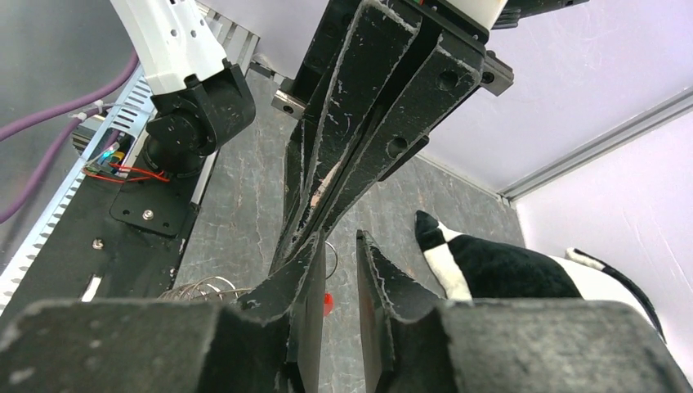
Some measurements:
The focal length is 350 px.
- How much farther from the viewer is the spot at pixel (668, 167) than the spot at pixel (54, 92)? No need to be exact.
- Approx. 28 centimetres
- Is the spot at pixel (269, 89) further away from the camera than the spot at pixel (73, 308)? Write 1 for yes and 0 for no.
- 1
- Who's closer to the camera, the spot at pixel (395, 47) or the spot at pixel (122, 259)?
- The spot at pixel (395, 47)
